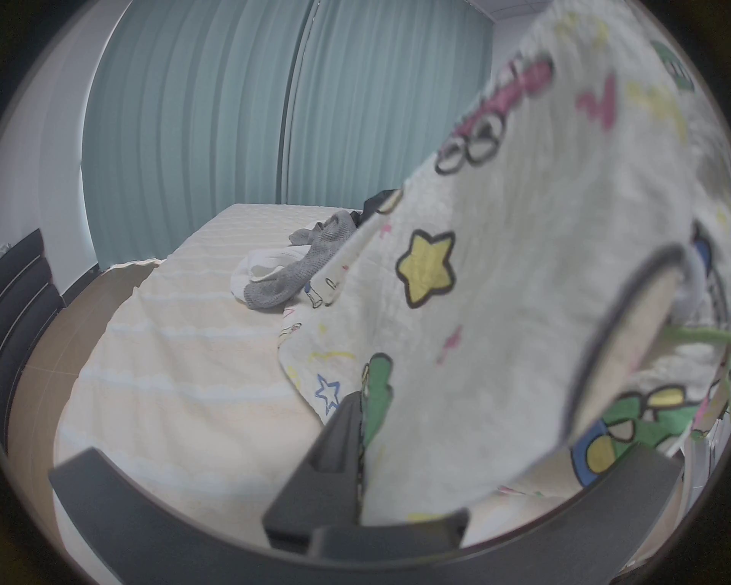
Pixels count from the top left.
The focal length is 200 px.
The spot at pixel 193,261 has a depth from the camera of 31 cm.
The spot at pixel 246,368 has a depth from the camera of 16 cm.
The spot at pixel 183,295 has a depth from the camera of 22 cm.
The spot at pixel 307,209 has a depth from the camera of 91 cm.
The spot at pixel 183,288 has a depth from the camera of 24 cm.
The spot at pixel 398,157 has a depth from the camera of 133 cm.
